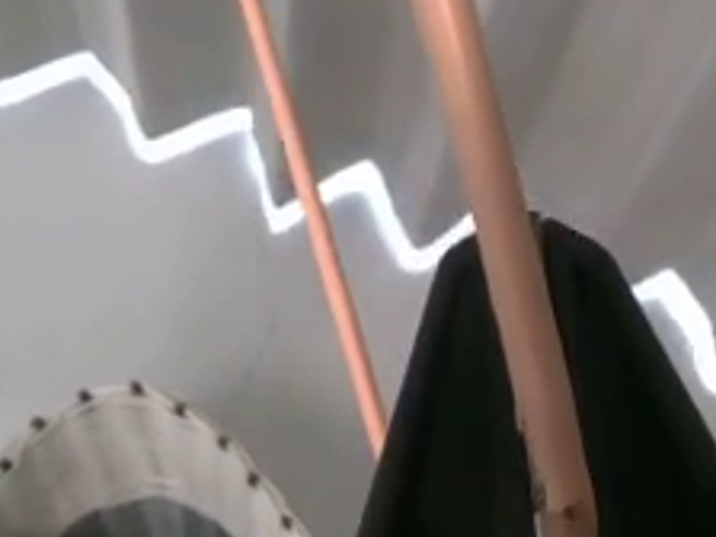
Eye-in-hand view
**Question:** Need the farther of the point at [343, 183] and the point at [318, 62] from the camera.
**Answer:** point at [343, 183]

**Question:** Need the farther of the point at [701, 132] and the point at [225, 369] from the camera.
**Answer:** point at [225, 369]

**Question:** Need the farther of the point at [158, 493] and the point at [116, 238] from the camera.
**Answer:** point at [116, 238]

**Question:** Please give distance of the point at [116, 238] from the point at [158, 493]. [centimetres] Just the number.
**Answer:** 49.8

**Question:** is the camera less than 90 cm away from the point at [164, 292]
Return a boolean.
**Answer:** false

